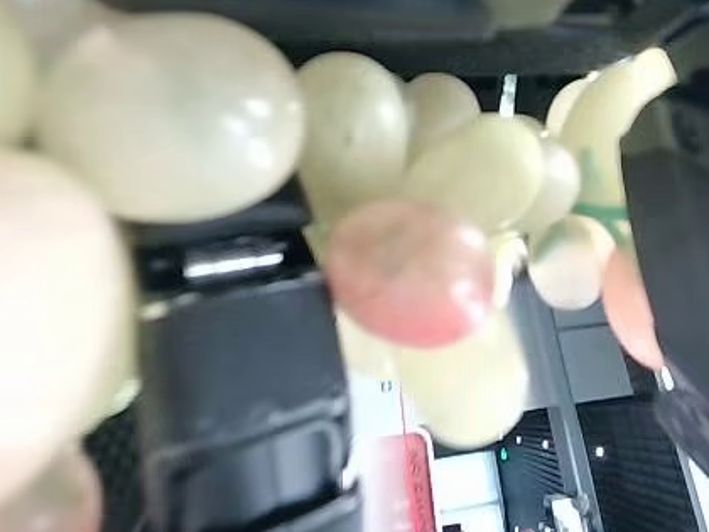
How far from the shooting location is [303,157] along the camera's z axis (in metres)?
0.08

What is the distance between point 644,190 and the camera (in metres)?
0.07

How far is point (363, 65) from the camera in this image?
73 millimetres

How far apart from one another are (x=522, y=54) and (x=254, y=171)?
41 mm

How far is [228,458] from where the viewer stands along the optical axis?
0.06 meters

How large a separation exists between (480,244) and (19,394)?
0.190 feet

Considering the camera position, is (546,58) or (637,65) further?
(637,65)

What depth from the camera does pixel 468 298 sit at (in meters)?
0.07

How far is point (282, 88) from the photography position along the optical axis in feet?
0.21

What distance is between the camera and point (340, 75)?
0.08 meters

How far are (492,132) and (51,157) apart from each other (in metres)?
0.06

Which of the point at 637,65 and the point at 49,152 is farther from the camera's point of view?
the point at 637,65

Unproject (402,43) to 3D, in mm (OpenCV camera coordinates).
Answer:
(6, -29, 65)

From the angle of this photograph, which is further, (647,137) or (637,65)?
(637,65)

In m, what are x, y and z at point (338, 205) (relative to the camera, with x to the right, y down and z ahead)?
(-0.002, -0.010, 0.081)

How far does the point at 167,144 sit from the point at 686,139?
6.6 cm

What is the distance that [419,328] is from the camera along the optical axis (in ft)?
0.24

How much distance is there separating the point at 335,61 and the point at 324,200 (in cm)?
2.1

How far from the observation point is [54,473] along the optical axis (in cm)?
8.4

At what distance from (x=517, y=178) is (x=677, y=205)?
2.5cm

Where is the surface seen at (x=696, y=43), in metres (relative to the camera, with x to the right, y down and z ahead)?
(0.041, -0.027, 0.055)
